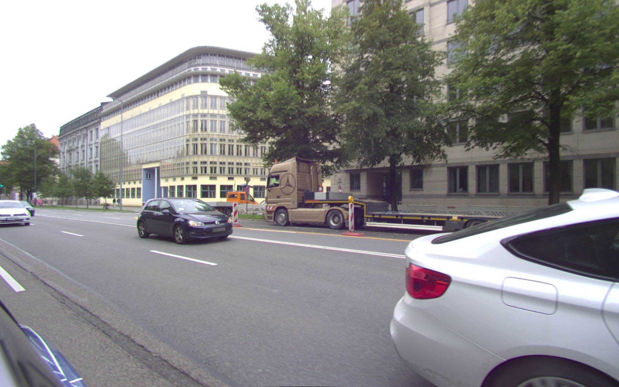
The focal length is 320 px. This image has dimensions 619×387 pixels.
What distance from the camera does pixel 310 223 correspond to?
55.3 feet

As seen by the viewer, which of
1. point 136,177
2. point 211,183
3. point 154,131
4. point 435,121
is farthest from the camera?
point 136,177

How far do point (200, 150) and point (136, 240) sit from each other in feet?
125

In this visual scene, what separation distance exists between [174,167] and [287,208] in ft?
125

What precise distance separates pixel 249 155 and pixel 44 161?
62.3 metres

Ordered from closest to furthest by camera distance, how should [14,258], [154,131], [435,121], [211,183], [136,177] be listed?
[14,258] → [435,121] → [211,183] → [154,131] → [136,177]

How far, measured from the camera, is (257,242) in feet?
34.7

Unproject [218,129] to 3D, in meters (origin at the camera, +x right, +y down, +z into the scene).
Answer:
(-12.85, -9.21, 48.16)

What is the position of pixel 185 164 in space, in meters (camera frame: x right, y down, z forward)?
(-18.05, -4.04, 48.61)

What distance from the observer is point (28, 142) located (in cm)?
7725

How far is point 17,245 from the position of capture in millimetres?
11049

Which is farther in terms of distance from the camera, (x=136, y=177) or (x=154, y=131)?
(x=136, y=177)

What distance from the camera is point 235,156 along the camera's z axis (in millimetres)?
48885

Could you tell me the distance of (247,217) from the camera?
1079 inches

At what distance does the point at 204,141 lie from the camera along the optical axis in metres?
47.8

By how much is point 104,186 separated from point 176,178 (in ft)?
32.4

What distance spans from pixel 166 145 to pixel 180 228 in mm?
47114

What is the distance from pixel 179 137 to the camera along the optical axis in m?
50.0

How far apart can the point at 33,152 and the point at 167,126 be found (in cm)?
4886

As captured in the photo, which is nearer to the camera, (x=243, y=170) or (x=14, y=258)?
(x=14, y=258)

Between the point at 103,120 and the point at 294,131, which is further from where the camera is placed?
the point at 103,120

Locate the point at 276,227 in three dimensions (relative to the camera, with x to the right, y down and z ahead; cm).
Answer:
(-173, 208, 1944)

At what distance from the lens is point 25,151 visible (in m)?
76.5
